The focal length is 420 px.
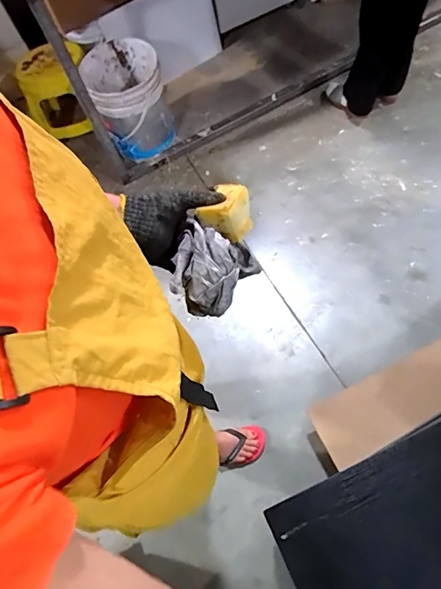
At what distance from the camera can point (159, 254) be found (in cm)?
53.6

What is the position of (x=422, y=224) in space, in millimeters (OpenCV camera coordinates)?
(743, -256, 1530)

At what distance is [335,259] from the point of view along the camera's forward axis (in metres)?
1.515

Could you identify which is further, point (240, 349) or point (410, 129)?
point (410, 129)

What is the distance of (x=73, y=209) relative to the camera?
11.13 inches

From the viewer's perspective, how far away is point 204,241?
19.71 inches

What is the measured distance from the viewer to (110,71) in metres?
1.743

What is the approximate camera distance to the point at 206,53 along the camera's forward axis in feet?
6.840

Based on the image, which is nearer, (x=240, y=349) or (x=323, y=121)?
(x=240, y=349)

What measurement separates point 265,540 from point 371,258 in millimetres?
969

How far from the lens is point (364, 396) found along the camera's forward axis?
127.5cm

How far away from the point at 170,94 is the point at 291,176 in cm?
83.0

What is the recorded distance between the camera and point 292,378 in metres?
1.344

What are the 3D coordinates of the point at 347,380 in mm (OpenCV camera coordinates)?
(402, 271, 1314)

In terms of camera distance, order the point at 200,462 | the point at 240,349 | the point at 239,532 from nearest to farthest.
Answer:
the point at 200,462
the point at 239,532
the point at 240,349

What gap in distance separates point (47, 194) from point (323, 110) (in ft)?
6.088

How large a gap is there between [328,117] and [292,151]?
22.1cm

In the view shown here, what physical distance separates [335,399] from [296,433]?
0.519 ft

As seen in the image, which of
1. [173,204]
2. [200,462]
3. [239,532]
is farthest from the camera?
[239,532]

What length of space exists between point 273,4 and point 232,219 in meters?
2.211

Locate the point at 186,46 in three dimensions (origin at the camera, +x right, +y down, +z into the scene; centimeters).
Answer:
(-16.6, -122.8, 206.2)

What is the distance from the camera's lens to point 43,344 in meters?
0.223

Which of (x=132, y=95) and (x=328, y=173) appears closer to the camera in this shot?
(x=132, y=95)
